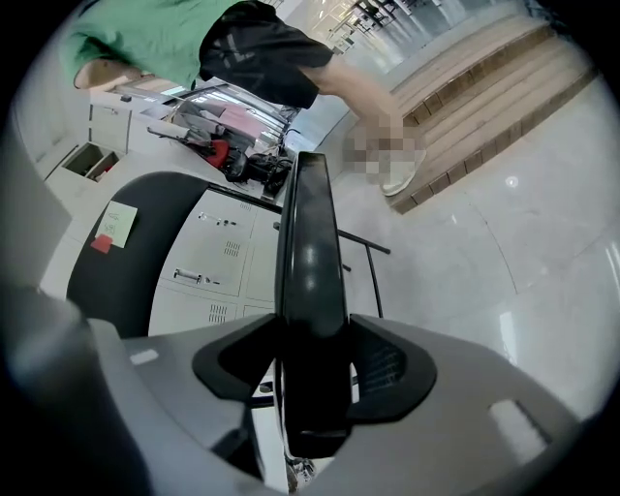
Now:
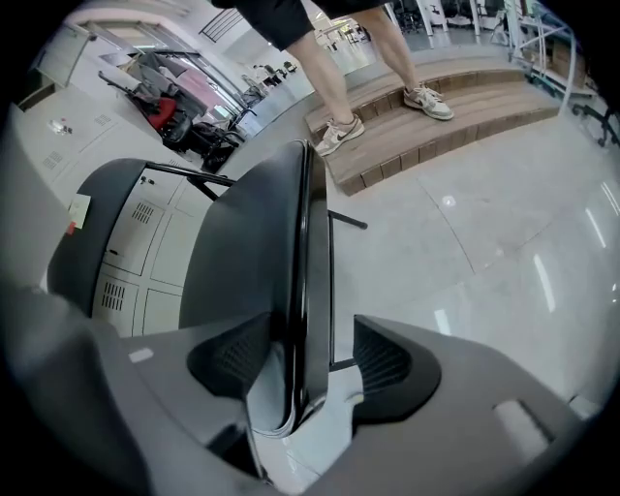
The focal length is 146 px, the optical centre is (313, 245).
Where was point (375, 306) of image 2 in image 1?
[424, 319]
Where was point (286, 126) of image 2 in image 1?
[332, 146]
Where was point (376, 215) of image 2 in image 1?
[427, 235]
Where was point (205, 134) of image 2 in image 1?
[261, 164]
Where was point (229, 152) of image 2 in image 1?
[284, 176]
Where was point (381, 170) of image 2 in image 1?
[430, 188]
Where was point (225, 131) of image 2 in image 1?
[277, 157]
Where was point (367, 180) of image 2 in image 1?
[418, 198]
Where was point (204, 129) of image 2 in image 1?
[259, 160]
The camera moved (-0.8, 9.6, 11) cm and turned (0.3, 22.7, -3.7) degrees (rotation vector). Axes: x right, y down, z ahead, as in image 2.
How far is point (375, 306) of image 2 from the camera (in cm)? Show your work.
Same point in image 1: (424, 319)
Lens distortion: too large to triangulate
Depth by eye ≈ 43.3 cm
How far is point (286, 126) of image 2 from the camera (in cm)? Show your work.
Same point in image 1: (332, 146)
Lens distortion: too large to triangulate
Depth by eye ≈ 83.2 cm
